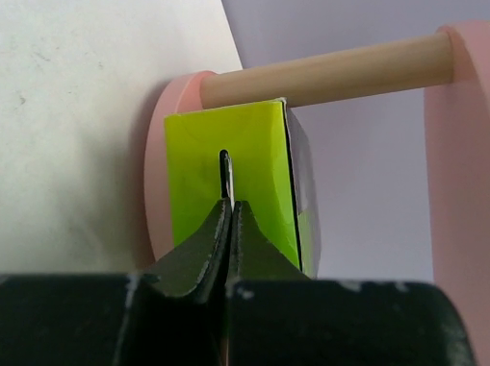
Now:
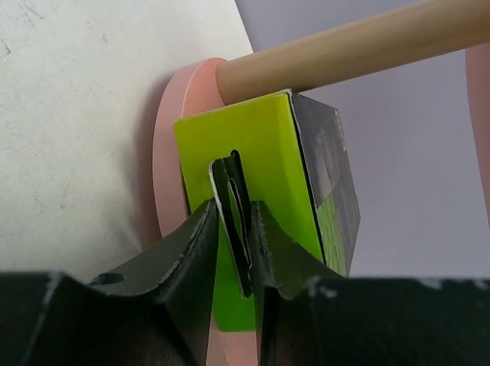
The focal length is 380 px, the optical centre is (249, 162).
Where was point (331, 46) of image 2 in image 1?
[306, 76]
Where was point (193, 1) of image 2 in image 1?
[178, 2]
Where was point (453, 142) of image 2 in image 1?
[414, 134]
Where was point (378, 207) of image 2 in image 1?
[342, 187]
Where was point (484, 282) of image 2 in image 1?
on the gripper
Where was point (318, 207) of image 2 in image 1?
moved
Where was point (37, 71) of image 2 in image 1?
[46, 113]
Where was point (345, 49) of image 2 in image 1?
[318, 80]
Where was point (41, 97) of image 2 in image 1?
[51, 136]
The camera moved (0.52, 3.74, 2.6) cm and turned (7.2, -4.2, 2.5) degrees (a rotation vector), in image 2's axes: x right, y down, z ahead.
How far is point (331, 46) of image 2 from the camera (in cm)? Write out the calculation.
Match in image 1: (306, 76)
Lens distortion: small
Without the rotation = (306, 76) rotated by (-7.2, 4.2, -2.5) degrees = (331, 121)
Disparity in y = 121 - 46 = 75 px
Pixels from centre = 121 - 162 = -41 px
Depth = (focal length × move down - pixels from centre × move ahead) / disparity = (380 × 3.74 - (-41) × 2.6) / 75 = (1421.2 - (-106.6)) / 75 = 1527.8 / 75 = 20.4 cm
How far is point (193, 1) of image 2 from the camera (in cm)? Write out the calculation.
Match in image 1: (178, 2)
Lens distortion: small
Without the rotation = (178, 2) rotated by (-7.2, 4.2, -2.5) degrees = (203, 60)
Disparity in y = 60 - 1 = 59 px
Pixels from centre = 60 - 162 = -102 px
Depth = (focal length × move down - pixels from centre × move ahead) / disparity = (380 × 3.74 - (-102) × 2.6) / 59 = (1421.2 - (-265.2)) / 59 = 1686.4 / 59 = 28.6 cm
